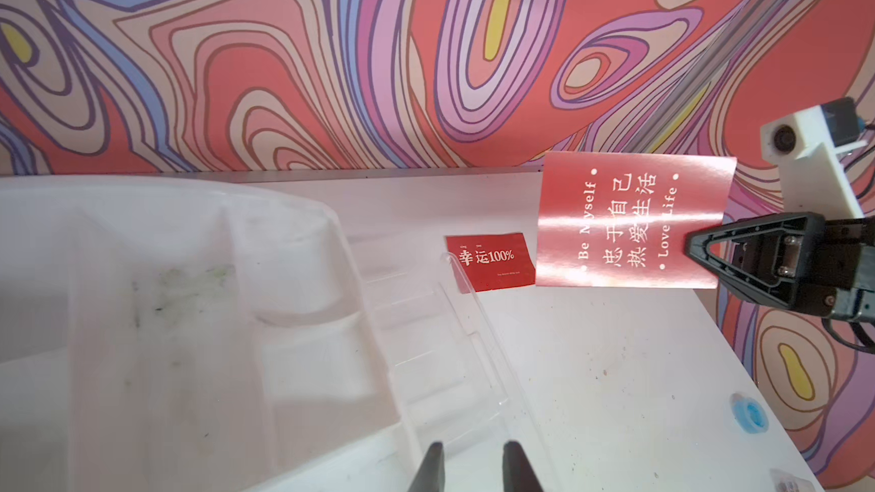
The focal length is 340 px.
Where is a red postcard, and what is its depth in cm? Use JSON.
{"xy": [622, 205], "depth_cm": 26.3}
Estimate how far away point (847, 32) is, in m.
0.506
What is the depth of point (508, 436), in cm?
41.8
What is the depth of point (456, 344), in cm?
45.3
